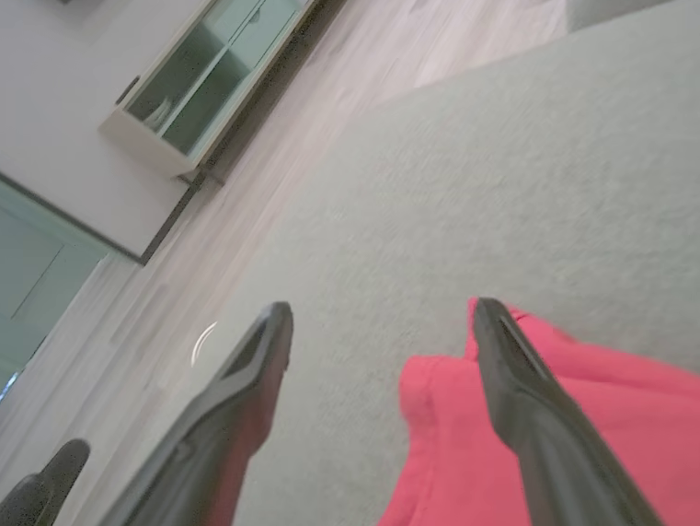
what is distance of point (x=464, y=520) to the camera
~0.15 m
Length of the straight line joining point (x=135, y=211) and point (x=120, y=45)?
~0.74 m
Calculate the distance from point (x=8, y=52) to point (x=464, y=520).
~2.42 m
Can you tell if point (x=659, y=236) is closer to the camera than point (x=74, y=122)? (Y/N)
Y
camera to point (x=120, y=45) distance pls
~2.11 m
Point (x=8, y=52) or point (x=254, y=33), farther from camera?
point (x=254, y=33)
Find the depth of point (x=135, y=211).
~2.19 m
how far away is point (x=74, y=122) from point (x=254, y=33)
~0.93 m
